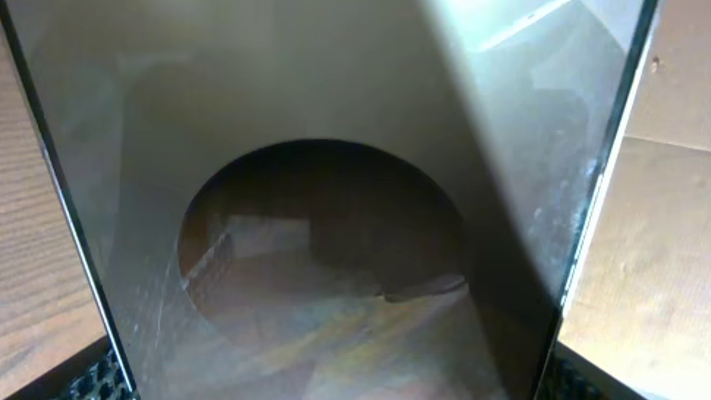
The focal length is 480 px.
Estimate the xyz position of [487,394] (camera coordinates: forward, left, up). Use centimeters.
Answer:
(9.0, -2.4, -3.6)

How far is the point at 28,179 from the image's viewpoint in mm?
224

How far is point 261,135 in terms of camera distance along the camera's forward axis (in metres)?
0.07

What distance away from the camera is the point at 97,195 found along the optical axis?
0.07 meters

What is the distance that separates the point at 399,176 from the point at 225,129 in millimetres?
26

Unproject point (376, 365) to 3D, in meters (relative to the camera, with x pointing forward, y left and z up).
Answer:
(0.087, -0.004, -0.030)

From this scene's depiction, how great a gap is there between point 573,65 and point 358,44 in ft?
0.09

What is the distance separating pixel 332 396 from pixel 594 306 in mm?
852

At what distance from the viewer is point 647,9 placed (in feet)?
0.19

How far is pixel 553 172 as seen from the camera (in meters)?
0.07

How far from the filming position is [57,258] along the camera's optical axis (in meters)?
0.25

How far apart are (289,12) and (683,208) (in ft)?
2.80

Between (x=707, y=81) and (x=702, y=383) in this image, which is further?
(x=702, y=383)

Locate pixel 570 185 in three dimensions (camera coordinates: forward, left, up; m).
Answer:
(0.070, -0.031, 0.002)

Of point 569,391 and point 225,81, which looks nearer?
point 225,81

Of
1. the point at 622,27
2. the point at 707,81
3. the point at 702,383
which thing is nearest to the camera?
the point at 622,27

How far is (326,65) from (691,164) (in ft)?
2.74

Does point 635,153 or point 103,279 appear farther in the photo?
point 635,153

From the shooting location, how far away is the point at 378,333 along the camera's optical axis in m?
0.08

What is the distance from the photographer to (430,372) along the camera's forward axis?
0.09 m

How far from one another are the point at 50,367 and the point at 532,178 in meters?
0.30

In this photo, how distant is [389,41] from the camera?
0.06 metres

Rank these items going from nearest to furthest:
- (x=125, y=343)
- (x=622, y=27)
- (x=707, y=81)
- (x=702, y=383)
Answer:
1. (x=622, y=27)
2. (x=125, y=343)
3. (x=707, y=81)
4. (x=702, y=383)
